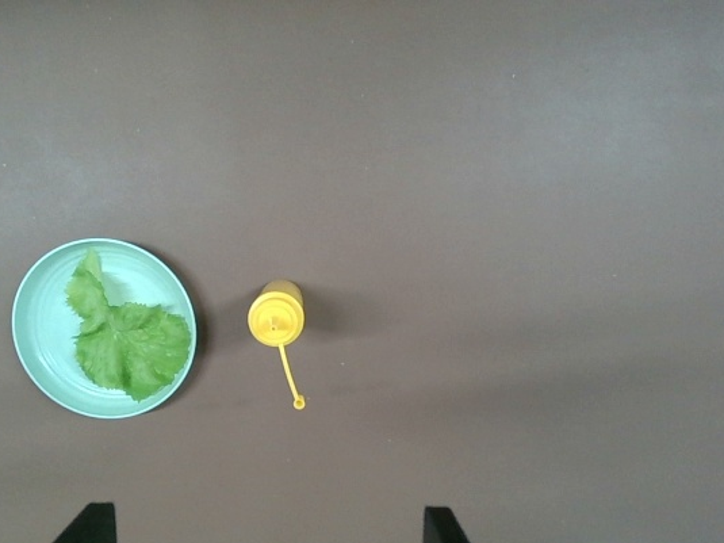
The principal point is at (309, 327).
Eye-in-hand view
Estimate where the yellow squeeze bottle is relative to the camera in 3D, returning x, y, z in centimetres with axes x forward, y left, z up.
(43.6, 2.7, 0.8)
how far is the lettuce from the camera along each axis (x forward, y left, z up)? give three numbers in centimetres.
(57.6, 19.4, -2.1)
